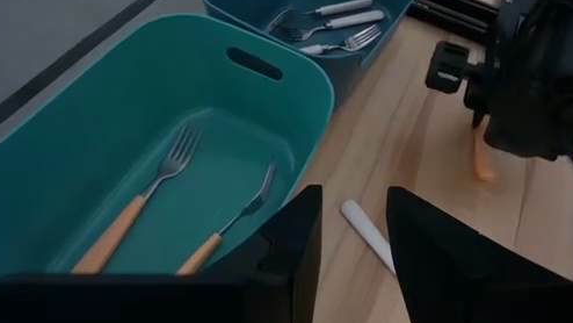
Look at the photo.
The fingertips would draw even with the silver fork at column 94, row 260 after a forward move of 16 cm.
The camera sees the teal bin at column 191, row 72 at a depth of 38 cm.
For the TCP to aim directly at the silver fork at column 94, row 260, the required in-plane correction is 21 cm left and 15 cm down.
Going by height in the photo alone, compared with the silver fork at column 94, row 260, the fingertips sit higher.
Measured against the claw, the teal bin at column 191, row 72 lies left.
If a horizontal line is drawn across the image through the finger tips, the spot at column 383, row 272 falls below it.
